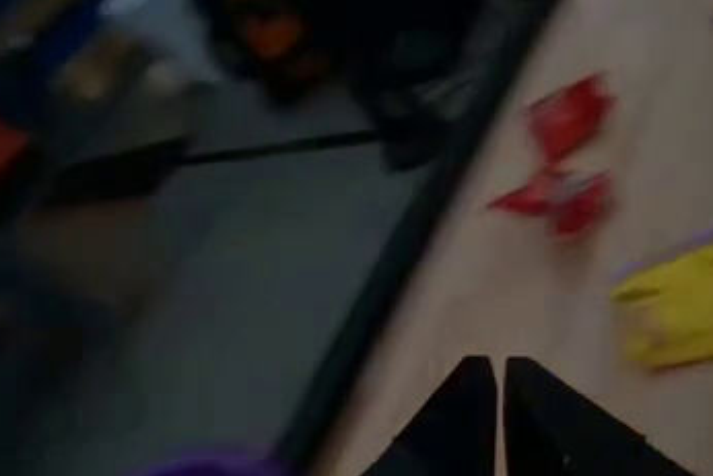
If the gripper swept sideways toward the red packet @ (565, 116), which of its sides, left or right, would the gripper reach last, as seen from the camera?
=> Right.
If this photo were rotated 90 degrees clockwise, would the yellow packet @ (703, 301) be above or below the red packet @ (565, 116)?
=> Below.
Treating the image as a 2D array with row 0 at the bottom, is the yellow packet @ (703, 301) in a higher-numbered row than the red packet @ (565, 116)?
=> No.
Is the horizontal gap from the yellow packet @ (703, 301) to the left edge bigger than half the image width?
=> Yes.
